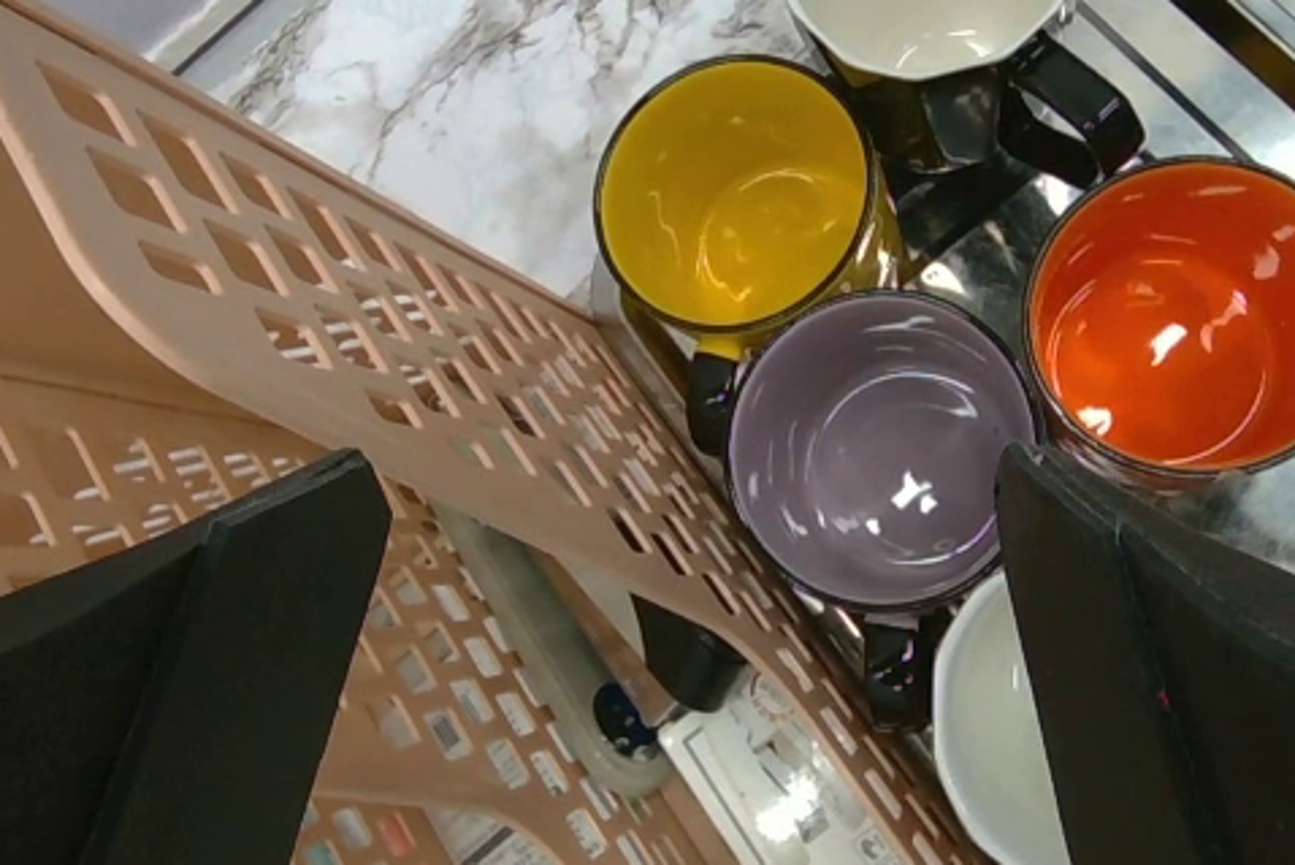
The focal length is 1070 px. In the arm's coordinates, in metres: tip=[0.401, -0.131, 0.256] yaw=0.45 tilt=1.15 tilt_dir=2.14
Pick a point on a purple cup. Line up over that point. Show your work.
Purple cup: pixel (881, 408)
Where the gripper would land: (882, 556)
Gap right in the picture ≈ 0.001 m
Gap up in the picture ≈ 0.051 m
Picture right, in the arm's axes = (cos(yaw), sin(yaw)) = (cos(0.45), sin(0.45)) = (0.900, 0.435)
Picture up, in the arm's axes = (-sin(yaw), cos(yaw)) = (-0.435, 0.900)
Move = gap right × picture right + gap up × picture up = 0.001 × (0.900, 0.435) + 0.051 × (-0.435, 0.900) = (-0.021, 0.046) m
Target = tip + move = (0.401, -0.131) + (-0.021, 0.046) = (0.380, -0.085) m
Length of the move = √((-0.021)² + 0.046²) = 0.051 m
Lined up already (within 0.02 m)? 0.051 ≥ 0.02, so no
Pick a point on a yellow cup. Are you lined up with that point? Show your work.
Yellow cup: pixel (743, 204)
Where the gripper would land: (882, 556)
Gap right in the picture ≈ -0.048 m
Gap up in the picture ≈ 0.131 m
Picture right, in the arm's axes = (cos(yaw), sin(yaw)) = (cos(0.45), sin(0.45)) = (0.900, 0.435)
Picture up, in the arm's axes = (-sin(yaw), cos(yaw)) = (-0.435, 0.900)
Move = gap right × picture right + gap up × picture up = -0.048 × (0.900, 0.435) + 0.131 × (-0.435, 0.900) = (-0.100, 0.097) m
Target = tip + move = (0.401, -0.131) + (-0.100, 0.097) = (0.301, -0.034) m
Length of the move = √((-0.100)² + 0.097²) = 0.139 m
Lined up (within 0.02 m)? 0.139 ≥ 0.02, so no
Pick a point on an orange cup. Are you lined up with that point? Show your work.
Orange cup: pixel (1201, 305)
Where the gripper would land: (882, 556)
Gap right in the picture ≈ 0.108 m
Gap up in the picture ≈ 0.080 m
Picture right, in the arm's axes = (cos(yaw), sin(yaw)) = (cos(0.45), sin(0.45)) = (0.900, 0.435)
Picture up, in the arm's axes = (-sin(yaw), cos(yaw)) = (-0.435, 0.900)
Move = gap right × picture right + gap up × picture up = 0.108 × (0.900, 0.435) + 0.080 × (-0.435, 0.900) = (0.062, 0.119) m
Target = tip + move = (0.401, -0.131) + (0.062, 0.119) = (0.463, -0.012) m
Length of the move = √(0.062² + 0.119²) = 0.134 m
Lined up (within 0.02 m)? 0.134 ≥ 0.02, so no
